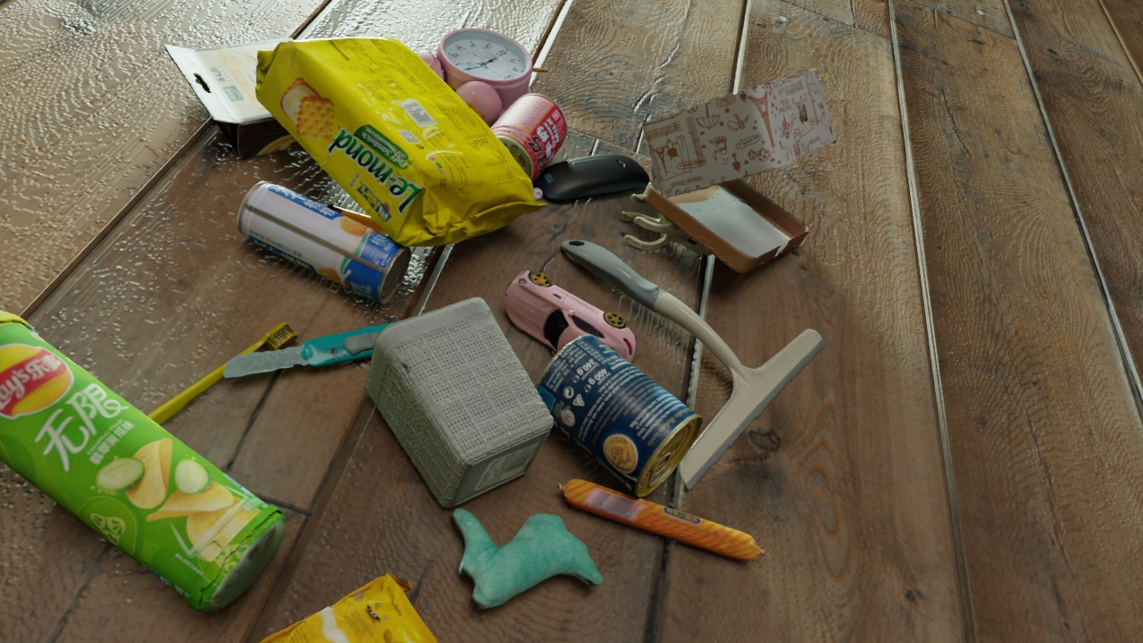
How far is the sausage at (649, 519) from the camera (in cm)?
61.2
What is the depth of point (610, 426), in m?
0.587
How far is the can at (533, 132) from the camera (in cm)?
82.3
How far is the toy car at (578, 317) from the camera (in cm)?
69.0
